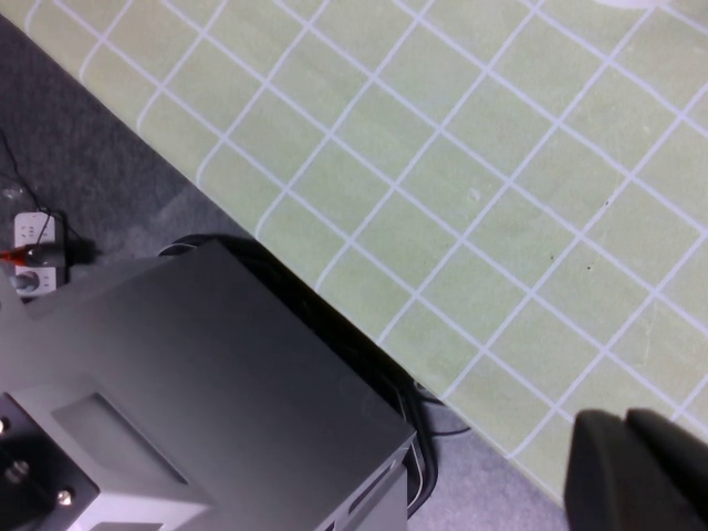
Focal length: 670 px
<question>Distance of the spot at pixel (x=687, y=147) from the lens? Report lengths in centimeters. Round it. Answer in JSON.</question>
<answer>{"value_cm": 36}</answer>
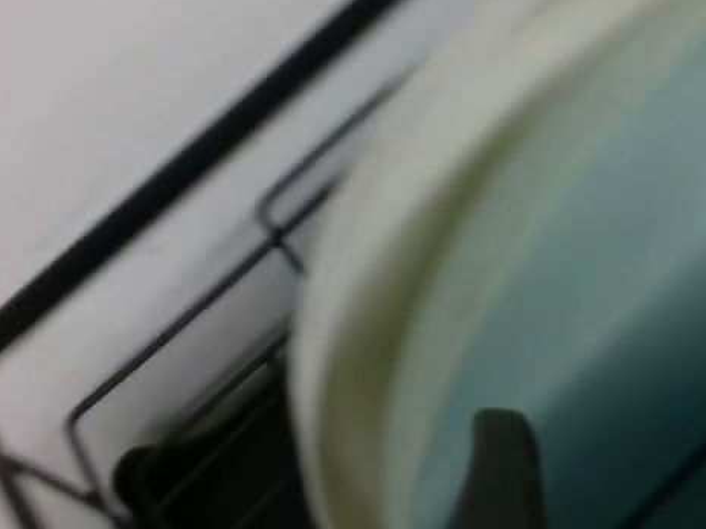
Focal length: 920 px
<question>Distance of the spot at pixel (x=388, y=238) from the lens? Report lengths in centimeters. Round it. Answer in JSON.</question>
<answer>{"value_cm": 19}</answer>
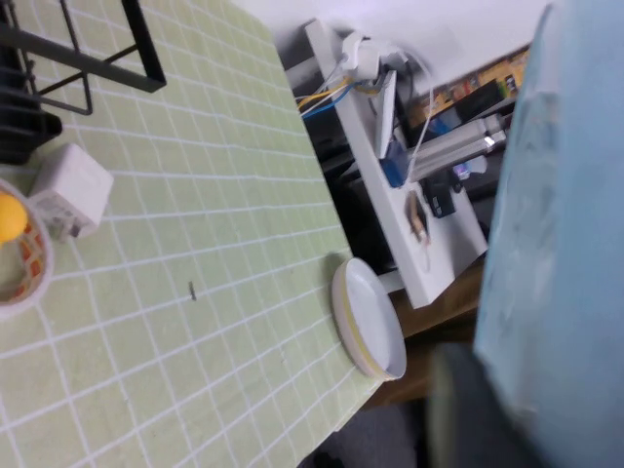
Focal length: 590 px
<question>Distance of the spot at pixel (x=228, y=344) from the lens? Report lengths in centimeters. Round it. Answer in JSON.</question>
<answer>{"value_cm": 57}</answer>
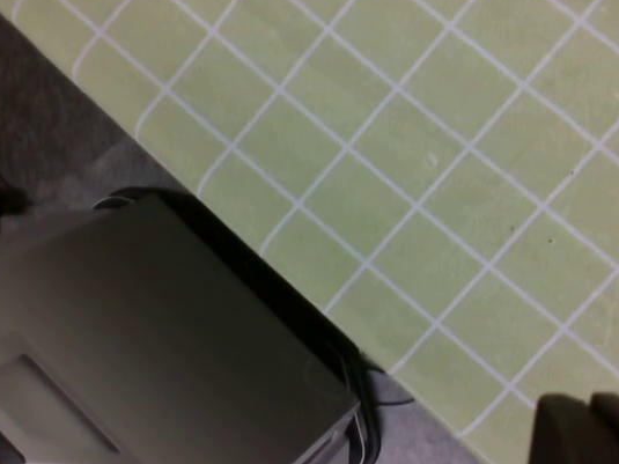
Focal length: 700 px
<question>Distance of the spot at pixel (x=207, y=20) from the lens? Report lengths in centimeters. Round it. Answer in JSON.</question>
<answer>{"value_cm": 39}</answer>
